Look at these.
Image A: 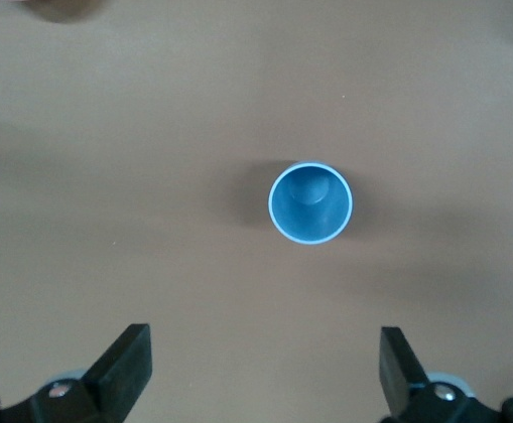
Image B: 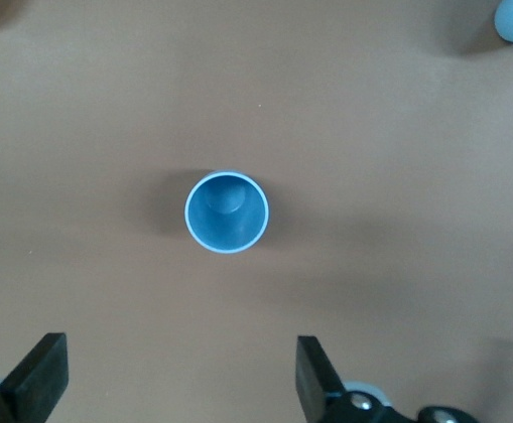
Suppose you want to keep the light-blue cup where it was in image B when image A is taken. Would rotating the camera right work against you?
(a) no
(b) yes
(a)

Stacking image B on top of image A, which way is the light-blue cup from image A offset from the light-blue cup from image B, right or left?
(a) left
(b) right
(b)

